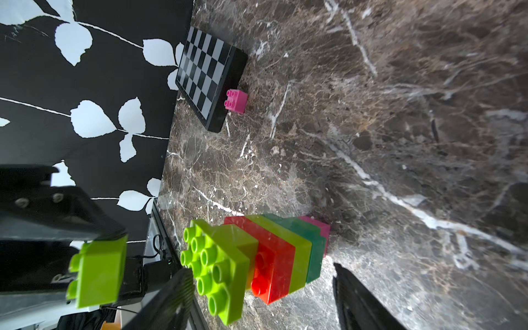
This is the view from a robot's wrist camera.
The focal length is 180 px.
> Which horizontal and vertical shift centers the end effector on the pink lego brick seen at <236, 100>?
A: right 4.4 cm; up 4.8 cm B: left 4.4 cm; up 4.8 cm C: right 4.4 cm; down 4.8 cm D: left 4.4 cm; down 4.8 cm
B
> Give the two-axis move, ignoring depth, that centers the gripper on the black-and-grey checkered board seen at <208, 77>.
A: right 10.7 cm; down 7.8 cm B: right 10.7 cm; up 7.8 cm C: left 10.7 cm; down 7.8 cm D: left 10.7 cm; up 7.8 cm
D
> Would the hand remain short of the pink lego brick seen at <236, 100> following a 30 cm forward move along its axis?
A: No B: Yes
A
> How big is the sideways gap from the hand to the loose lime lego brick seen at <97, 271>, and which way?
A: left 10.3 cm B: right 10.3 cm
A
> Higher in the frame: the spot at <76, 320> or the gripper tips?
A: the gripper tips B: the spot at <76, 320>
A
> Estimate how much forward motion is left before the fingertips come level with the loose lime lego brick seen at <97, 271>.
1.3 cm
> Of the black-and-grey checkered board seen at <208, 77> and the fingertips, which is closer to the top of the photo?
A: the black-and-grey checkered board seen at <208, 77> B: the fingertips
A
